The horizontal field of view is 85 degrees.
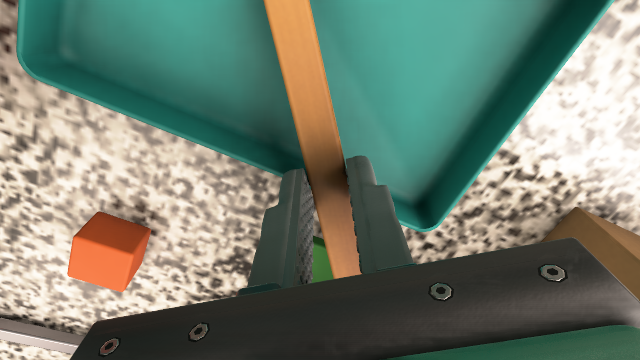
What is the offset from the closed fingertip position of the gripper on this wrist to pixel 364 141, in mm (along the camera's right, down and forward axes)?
(21, -23, 37)

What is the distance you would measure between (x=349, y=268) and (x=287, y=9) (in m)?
0.120

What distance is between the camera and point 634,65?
184mm

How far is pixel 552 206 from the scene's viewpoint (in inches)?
8.96

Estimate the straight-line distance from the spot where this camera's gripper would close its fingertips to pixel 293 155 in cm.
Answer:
4.5

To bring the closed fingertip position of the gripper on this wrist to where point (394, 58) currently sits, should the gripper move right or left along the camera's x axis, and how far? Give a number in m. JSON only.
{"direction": "right", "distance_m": 0.034}

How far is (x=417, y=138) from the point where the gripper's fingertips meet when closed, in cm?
6.7

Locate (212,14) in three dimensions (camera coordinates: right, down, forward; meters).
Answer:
(-0.052, -0.080, 0.169)

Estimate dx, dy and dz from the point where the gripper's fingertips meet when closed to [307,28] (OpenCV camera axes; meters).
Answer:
(-0.009, -0.063, -0.021)

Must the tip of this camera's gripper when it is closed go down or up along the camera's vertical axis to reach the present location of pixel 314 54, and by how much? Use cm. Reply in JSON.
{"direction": "up", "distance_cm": 5.3}

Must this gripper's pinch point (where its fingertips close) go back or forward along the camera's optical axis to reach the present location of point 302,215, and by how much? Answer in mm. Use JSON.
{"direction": "back", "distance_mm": 31}

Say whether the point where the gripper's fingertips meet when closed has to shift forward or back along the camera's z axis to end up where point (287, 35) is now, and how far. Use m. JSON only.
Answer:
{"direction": "back", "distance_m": 0.020}

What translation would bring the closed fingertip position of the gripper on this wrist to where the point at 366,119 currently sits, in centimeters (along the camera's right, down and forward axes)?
(2.2, -3.4, 3.0)

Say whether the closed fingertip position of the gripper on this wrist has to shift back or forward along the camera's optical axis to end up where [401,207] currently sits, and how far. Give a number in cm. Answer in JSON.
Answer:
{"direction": "forward", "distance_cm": 4.5}

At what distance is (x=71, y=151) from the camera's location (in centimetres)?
20.7

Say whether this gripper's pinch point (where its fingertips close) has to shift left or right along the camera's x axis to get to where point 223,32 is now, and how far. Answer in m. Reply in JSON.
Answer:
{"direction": "left", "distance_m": 0.052}

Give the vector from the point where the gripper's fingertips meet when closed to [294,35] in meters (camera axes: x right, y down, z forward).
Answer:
(-0.015, -0.060, -0.020)

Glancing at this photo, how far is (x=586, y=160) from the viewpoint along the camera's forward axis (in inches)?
8.32
